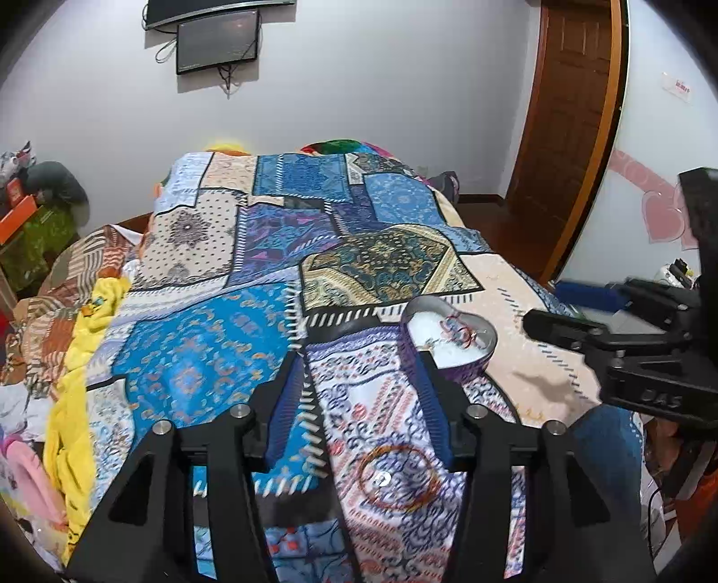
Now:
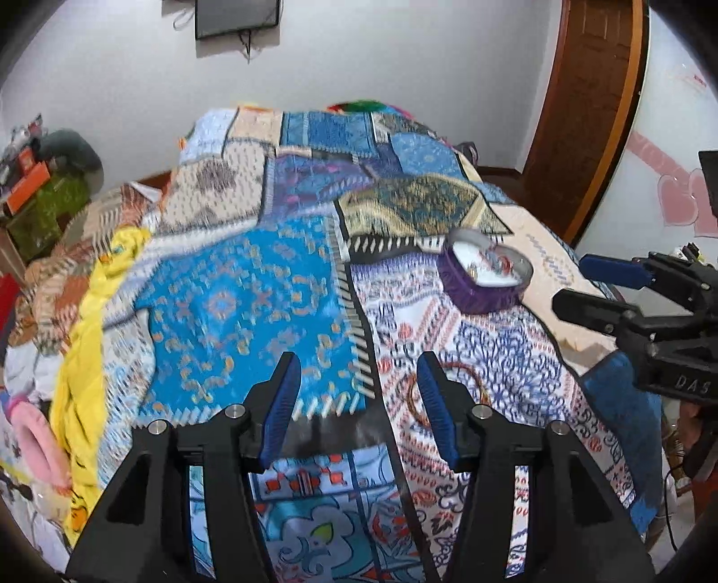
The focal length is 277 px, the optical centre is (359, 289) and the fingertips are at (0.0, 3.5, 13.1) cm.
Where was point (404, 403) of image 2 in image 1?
[355, 482]
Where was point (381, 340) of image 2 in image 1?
[333, 423]
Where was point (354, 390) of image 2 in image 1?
[306, 473]
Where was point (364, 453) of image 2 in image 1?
[317, 527]
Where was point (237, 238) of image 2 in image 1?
[203, 305]
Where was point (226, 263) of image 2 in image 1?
[191, 336]
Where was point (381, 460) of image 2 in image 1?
[332, 533]
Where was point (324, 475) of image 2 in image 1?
[282, 543]
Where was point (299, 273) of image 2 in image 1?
[258, 349]
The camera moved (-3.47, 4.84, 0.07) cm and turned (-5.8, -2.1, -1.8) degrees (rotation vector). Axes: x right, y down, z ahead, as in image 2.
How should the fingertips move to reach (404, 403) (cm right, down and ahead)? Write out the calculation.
Same point in image 1: (355, 482)
Lens distortion: too large to triangulate
Estimated depth ≈ 19.3 cm
Right of the camera ≈ 3.4 cm
Down from the camera ≈ 8.6 cm
From the fingertips = (right, down, depth) - fingertips = (3.4, 8.6, 19.3) - (0.0, 3.5, 13.1) = (3.4, 5.1, 6.2) cm
Between the fingers? no
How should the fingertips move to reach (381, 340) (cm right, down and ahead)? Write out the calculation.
Same point in image 1: (333, 423)
Lens distortion: too large to triangulate
Estimated depth ≈ 22.1 cm
Right of the camera = (x - centre x) · depth / focal length = (381 - 359) · 22.1 / 277 = 1.8 cm
Down from the camera = (y - centre y) · depth / focal length = (340 - 289) · 22.1 / 277 = 4.1 cm
From the fingertips = (right, down, depth) - fingertips = (1.8, 4.1, 22.1) - (0.0, 3.5, 13.1) = (1.8, 0.6, 9.0) cm
Between the fingers? no
